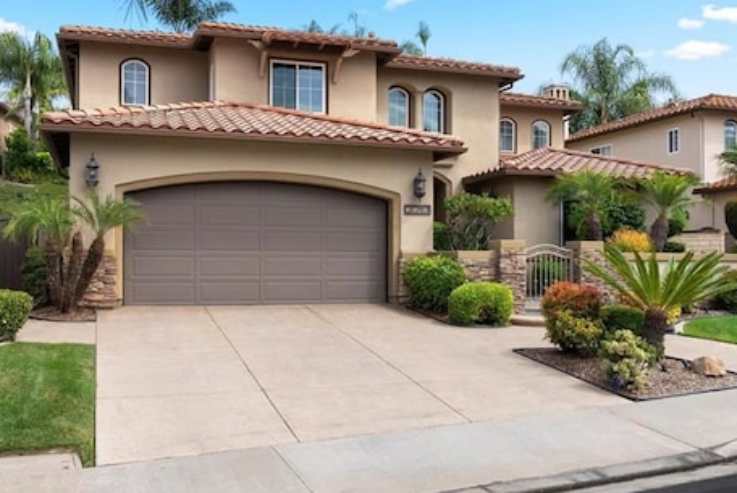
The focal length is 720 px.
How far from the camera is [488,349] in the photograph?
39.0ft

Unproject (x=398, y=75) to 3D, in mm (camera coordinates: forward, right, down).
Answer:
(22184, 899, -5214)

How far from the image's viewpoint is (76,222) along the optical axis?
14.0 metres

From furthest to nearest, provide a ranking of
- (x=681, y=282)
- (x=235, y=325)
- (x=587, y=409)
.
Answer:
(x=235, y=325)
(x=681, y=282)
(x=587, y=409)

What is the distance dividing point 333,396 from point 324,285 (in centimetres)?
728

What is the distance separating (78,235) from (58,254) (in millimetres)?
489

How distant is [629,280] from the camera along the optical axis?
34.5 ft

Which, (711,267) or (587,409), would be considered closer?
(587,409)

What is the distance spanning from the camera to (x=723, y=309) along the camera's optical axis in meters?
16.8

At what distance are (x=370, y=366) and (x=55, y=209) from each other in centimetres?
648

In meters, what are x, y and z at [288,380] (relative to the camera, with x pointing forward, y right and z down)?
(9.49, -1.06, 1.77)

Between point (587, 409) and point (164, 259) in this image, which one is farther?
point (164, 259)

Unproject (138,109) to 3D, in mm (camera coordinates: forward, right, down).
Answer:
(15932, -5109, -3044)

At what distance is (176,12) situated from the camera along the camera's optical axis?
34006 mm

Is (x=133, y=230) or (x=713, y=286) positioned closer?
(x=713, y=286)

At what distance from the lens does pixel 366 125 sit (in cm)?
1716

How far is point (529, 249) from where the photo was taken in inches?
651

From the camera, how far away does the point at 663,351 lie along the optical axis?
1073cm

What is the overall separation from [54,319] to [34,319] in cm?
33

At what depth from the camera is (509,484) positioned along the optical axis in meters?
6.22

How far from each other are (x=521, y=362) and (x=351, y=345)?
2718mm

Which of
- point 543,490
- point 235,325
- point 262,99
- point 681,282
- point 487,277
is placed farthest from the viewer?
point 262,99

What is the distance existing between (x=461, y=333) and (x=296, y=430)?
20.5 ft
